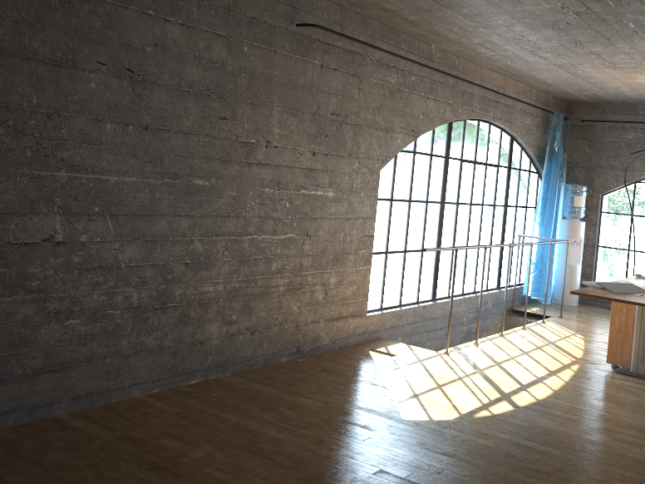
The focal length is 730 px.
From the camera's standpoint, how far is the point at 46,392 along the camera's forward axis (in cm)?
366

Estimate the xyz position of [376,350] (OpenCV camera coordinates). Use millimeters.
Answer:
(419, 826, 5735)

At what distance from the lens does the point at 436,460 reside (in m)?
3.60

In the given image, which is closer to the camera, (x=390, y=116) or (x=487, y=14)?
(x=487, y=14)

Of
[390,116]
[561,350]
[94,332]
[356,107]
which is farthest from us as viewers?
[561,350]

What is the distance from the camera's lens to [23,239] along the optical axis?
343 centimetres

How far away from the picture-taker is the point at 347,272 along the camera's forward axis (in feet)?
18.5

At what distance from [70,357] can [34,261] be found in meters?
0.55

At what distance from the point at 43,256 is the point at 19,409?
720mm

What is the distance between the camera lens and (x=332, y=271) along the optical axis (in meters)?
5.48

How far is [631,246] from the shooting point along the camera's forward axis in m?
23.6

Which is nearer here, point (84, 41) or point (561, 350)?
point (84, 41)

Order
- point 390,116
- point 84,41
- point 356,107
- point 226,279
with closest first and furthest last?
point 84,41
point 226,279
point 356,107
point 390,116

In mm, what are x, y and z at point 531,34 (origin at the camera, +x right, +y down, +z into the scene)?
(1593, -1575, 5444)

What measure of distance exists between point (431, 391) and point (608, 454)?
1172 mm

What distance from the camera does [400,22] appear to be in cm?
545

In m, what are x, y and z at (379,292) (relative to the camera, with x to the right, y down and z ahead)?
(1.59, 1.38, 20.64)

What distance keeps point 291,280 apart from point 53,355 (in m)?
1.83

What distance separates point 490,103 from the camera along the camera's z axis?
737cm

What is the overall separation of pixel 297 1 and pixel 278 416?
2.62 metres

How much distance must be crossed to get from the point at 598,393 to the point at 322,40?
10.1ft

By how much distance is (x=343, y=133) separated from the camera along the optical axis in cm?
536
